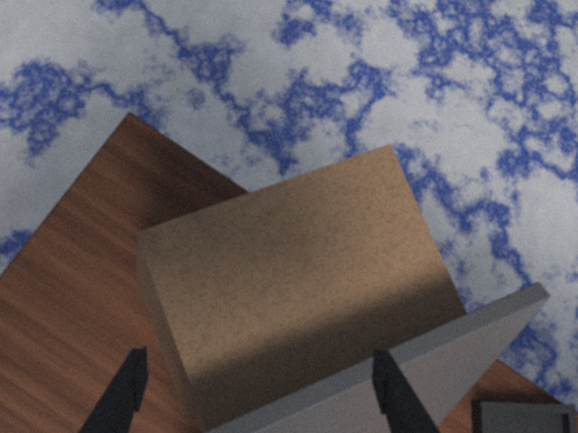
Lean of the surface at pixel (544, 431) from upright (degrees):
90
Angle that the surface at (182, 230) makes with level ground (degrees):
0
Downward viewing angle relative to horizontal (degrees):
72
